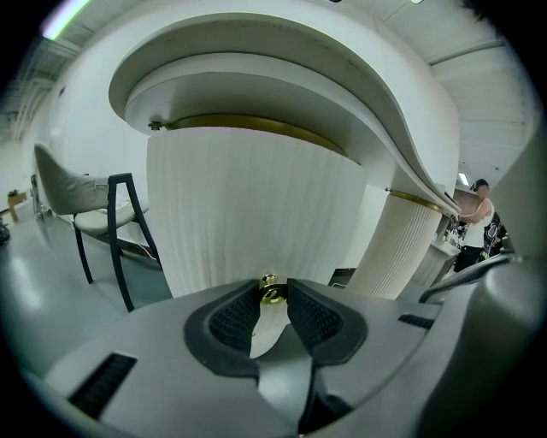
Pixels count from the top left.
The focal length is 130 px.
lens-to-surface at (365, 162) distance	201 mm.
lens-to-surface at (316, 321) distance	69 mm.
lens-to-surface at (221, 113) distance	109 mm.
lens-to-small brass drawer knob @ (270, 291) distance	104 mm.
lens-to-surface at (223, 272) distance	109 mm.
